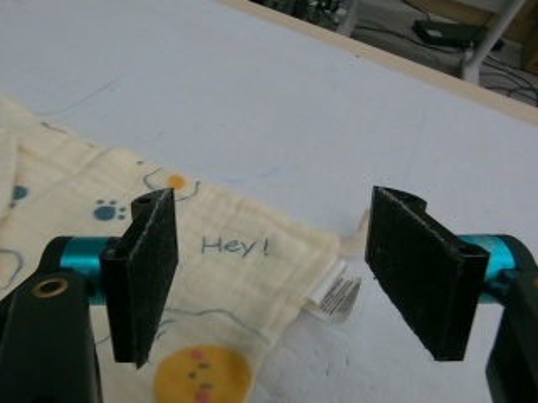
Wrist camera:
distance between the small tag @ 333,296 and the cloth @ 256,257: 41 millimeters
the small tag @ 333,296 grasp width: 17 millimeters
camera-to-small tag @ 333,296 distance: 173 millimeters
